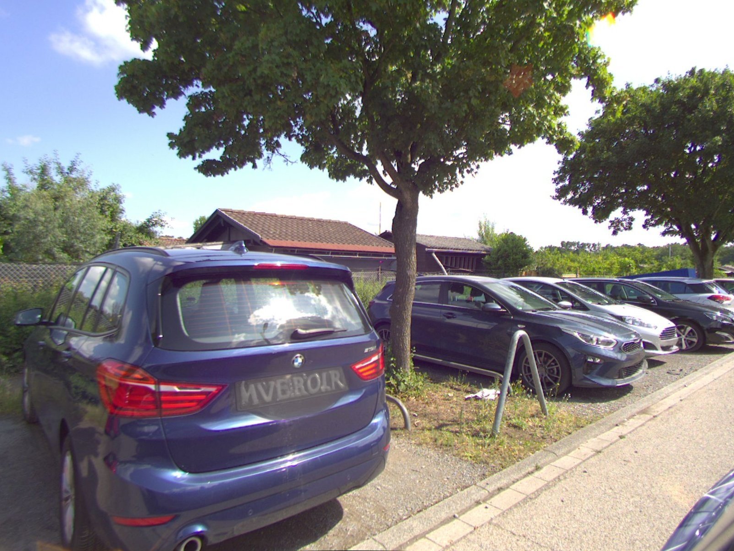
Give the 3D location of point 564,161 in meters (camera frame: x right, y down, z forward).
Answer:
(7.62, -4.23, 17.73)

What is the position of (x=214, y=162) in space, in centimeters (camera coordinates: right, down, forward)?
(-182, -130, 540)

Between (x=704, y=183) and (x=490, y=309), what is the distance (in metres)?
12.5

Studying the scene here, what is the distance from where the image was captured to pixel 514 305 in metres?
6.30

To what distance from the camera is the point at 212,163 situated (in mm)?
5389

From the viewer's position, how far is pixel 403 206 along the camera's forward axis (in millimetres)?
5621

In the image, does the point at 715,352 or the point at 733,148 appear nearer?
the point at 715,352

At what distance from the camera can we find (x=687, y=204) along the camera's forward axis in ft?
48.2

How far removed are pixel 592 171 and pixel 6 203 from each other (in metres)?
19.1

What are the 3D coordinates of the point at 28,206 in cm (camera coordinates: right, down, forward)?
(-888, -173, 1165)

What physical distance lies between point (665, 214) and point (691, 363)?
1126 cm

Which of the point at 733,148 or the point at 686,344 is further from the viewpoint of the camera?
the point at 733,148

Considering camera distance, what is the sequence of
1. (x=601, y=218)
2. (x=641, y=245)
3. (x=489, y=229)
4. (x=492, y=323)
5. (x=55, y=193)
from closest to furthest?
1. (x=492, y=323)
2. (x=55, y=193)
3. (x=601, y=218)
4. (x=641, y=245)
5. (x=489, y=229)

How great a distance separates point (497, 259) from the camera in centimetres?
1826

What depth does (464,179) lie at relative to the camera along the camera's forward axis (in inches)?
237

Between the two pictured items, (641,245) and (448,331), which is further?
(641,245)

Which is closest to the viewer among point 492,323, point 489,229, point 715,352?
point 492,323

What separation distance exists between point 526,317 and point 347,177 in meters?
2.95

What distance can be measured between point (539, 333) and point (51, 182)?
16.4m

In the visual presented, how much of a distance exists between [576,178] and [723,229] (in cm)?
494

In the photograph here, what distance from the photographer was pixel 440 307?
6942 millimetres

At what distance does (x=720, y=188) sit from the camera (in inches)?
591

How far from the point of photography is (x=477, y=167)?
513cm
